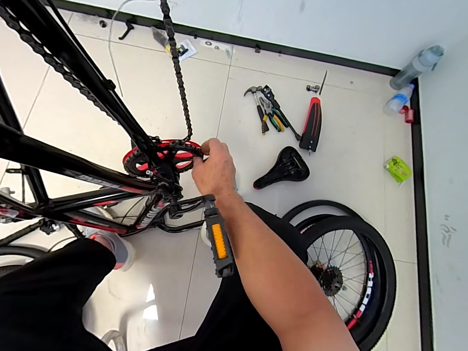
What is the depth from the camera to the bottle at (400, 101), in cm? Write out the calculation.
Opposite edges: (413, 84), (386, 114)
Real size across the line of sight: about 19.2 cm
Size in the image = sqrt((413 - 386)^2 + (114 - 84)^2) = 40 px
Focal length: about 230 px
Depth = focal length * real size / size in the image = 230 * 19.2 / 40 = 110.4 cm
